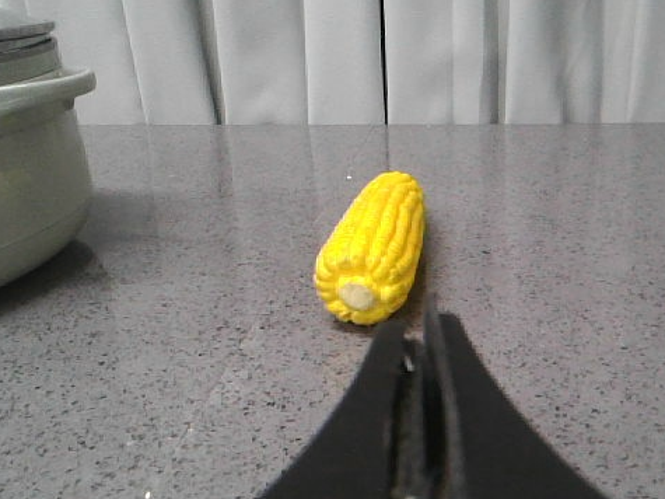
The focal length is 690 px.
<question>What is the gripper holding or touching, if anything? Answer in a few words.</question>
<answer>Nothing that can be seen.</answer>
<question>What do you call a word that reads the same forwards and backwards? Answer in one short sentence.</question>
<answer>It is called a palindrome.</answer>
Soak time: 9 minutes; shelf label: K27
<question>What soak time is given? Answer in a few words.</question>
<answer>9 minutes</answer>
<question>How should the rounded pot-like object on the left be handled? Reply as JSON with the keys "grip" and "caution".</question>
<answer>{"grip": "hold it firmly with support on both sides", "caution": "keep it upright and avoid knocking it, in case it is breakable or has something inside"}</answer>
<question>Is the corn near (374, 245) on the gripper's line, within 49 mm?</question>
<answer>no</answer>
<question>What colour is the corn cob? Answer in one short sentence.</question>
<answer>The corn cob is yellow.</answer>
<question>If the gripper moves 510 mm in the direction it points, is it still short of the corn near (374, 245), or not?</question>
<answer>no</answer>
